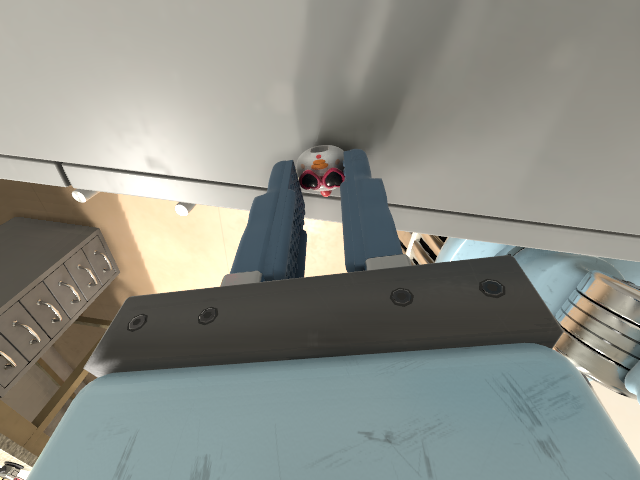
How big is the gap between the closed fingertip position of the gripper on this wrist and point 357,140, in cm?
2.8

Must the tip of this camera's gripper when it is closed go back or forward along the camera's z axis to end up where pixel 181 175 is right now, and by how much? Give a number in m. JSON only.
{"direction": "forward", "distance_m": 0.028}

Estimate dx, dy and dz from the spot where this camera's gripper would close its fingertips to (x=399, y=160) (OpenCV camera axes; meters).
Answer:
(0.041, -0.012, 0.007)

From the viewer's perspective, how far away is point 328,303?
0.064 m

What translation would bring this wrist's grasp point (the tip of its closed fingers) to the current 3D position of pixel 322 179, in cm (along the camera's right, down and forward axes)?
(0.0, 0.1, -0.6)

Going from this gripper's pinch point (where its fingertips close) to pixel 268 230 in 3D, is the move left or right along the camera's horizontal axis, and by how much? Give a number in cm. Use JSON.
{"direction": "left", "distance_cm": 1.9}

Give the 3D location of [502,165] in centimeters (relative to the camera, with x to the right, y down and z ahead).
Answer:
(9.4, -3.8, 15.2)

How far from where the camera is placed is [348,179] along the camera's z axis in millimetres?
119

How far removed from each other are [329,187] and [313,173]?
0.035ft

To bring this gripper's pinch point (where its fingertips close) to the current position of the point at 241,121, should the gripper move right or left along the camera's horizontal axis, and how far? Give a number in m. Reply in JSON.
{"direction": "left", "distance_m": 0.043}

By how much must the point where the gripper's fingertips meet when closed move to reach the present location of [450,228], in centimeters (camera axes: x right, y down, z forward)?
(7.9, 2.4, 3.0)

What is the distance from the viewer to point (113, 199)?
1214 mm

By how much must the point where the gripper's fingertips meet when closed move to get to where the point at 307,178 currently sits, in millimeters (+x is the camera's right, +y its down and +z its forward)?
(-8, 0, -5)

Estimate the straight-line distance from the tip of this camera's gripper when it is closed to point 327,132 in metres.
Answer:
0.025

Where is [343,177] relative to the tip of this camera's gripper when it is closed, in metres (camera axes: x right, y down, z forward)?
(0.010, 0.000, -0.007)

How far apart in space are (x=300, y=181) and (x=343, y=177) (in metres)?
0.022

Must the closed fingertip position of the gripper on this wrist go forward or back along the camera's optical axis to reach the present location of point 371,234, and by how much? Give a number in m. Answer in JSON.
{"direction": "back", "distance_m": 0.059}

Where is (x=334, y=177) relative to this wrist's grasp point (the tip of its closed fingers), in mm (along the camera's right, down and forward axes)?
(6, 0, -7)

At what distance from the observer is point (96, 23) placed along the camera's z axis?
13.5 cm
